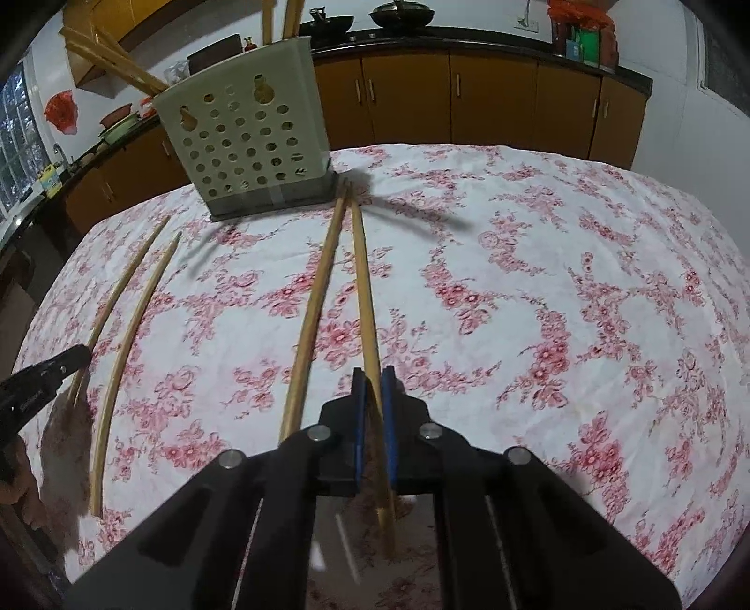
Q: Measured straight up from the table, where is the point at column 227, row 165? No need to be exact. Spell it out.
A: Two inches.
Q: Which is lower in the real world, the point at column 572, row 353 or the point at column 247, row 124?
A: The point at column 572, row 353.
